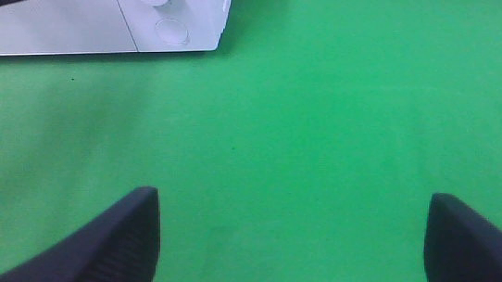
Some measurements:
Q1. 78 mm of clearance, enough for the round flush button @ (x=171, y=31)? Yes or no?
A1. yes

